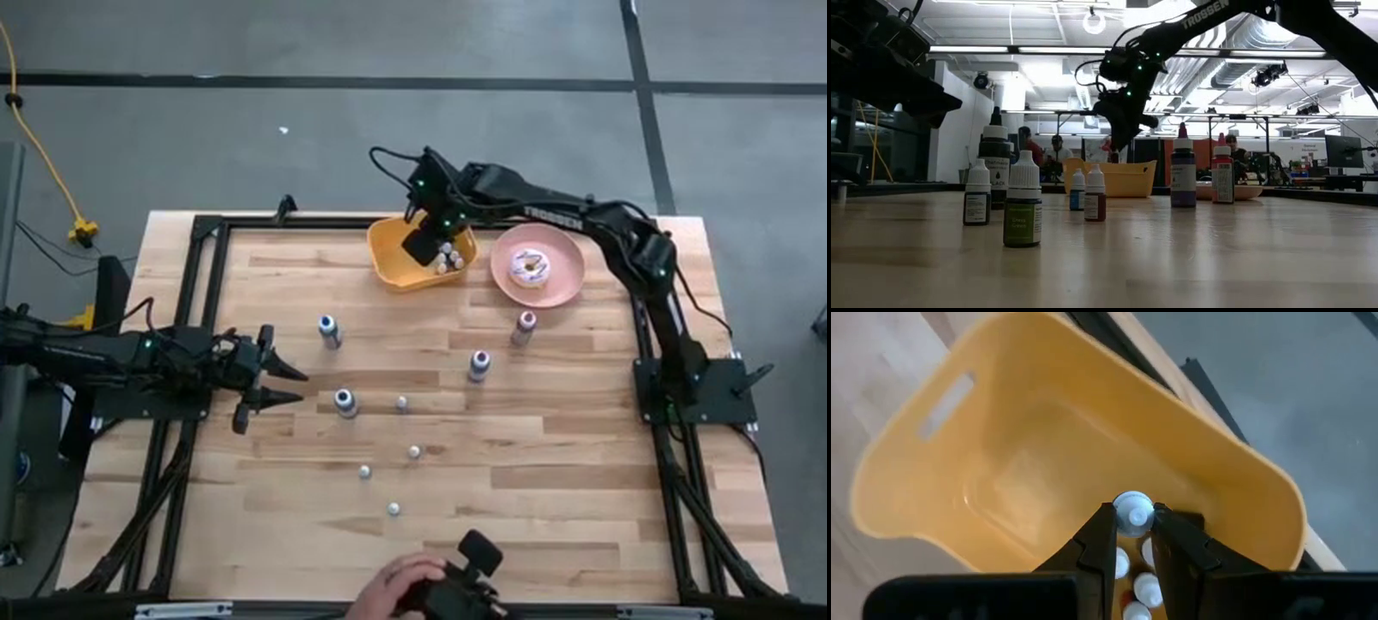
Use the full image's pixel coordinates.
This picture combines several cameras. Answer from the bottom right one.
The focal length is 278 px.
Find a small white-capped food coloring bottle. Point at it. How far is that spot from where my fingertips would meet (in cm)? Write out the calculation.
Where the fingertips would meet: at (1136, 514), depth ≈ 10.9 cm
Small white-capped food coloring bottle: at (1131, 510), depth ≈ 10.4 cm
Forward = object depth − fingertip depth = 10.4 − 10.9 = -0.5 cm
Right of the fingertips ≈ -0.2 cm
Down from the fingertips ≈ -0.2 cm
Straight-line distance = √(forward² + right² + down²) = √((-0.5)² + (-0.2)² + (-0.2)²) = 0.6 cm
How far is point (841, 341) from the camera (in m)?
0.222
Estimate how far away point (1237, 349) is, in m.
1.139
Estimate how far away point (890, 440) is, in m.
0.140
